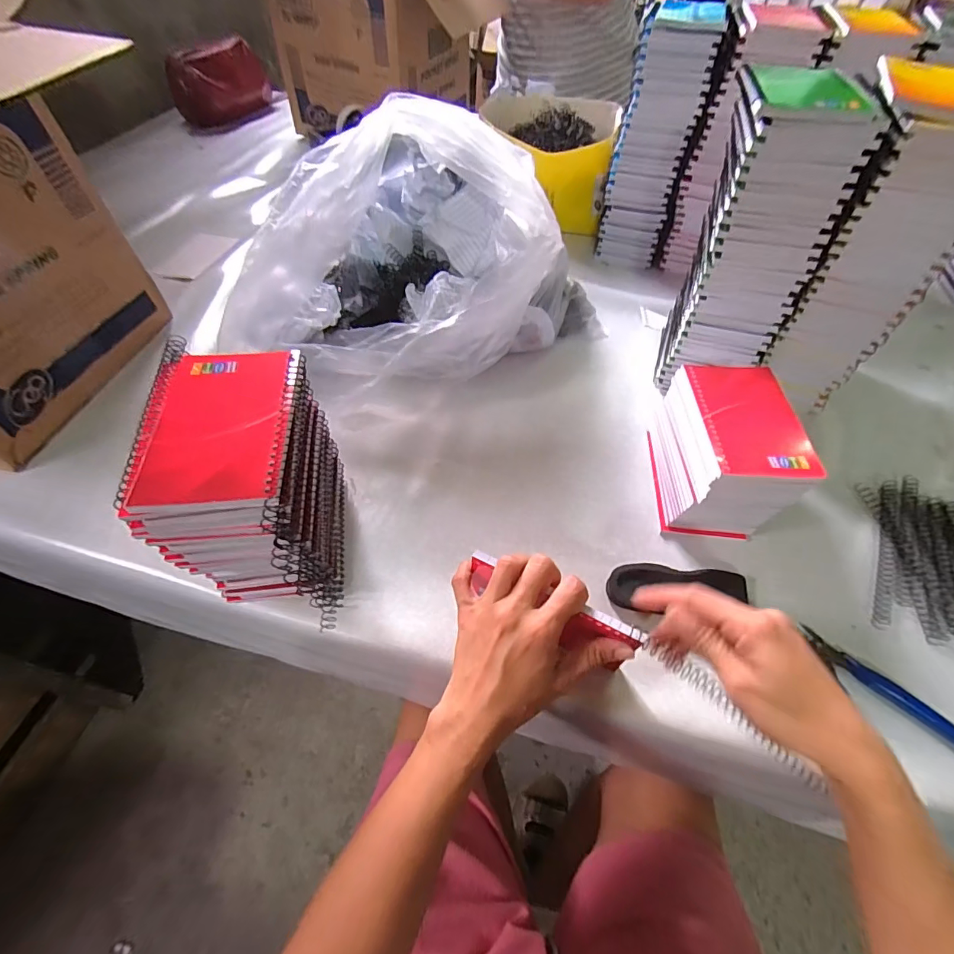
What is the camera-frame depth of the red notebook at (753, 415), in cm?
39.7
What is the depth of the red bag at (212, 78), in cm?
102.0
